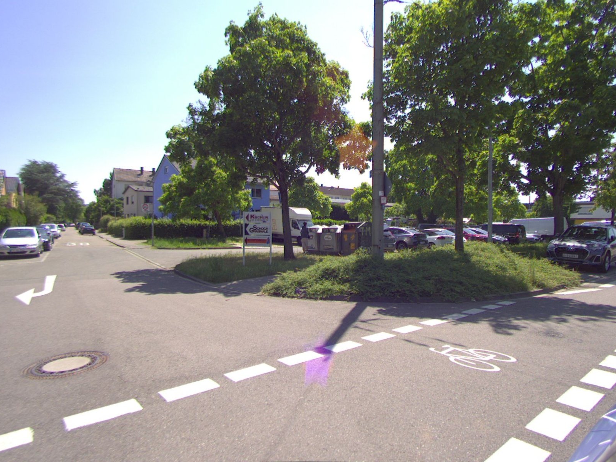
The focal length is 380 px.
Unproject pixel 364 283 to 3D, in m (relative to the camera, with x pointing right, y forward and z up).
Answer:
(1.24, 8.44, -1.11)

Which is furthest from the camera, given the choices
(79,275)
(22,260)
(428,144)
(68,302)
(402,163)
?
(402,163)

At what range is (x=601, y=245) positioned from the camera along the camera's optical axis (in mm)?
13635

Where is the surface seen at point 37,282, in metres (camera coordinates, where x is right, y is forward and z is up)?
(-7.30, 10.31, -1.34)

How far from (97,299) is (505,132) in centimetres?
1886

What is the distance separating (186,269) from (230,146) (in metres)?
4.70

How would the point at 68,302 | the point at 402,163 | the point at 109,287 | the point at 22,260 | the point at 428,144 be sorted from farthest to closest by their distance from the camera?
the point at 402,163 > the point at 22,260 > the point at 428,144 > the point at 109,287 > the point at 68,302

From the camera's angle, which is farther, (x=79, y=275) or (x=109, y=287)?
(x=79, y=275)

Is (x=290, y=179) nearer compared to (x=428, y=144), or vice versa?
(x=428, y=144)

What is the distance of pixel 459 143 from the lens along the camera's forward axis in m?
11.2

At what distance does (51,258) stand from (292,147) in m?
12.1

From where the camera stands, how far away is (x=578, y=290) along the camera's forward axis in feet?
31.4

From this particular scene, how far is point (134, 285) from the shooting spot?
32.6 feet

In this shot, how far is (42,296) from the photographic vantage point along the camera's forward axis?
846 cm

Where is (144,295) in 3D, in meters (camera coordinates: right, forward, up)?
(-3.63, 8.46, -1.38)

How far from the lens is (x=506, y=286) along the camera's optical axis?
358 inches

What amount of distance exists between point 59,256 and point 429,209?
42.9 metres

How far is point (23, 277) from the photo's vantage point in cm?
1154

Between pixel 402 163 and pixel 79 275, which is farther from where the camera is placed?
pixel 402 163

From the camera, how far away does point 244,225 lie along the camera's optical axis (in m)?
14.2

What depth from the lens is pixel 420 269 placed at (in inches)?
363

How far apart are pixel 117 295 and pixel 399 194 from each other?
4753 centimetres

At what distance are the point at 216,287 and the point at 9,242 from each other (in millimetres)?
13632
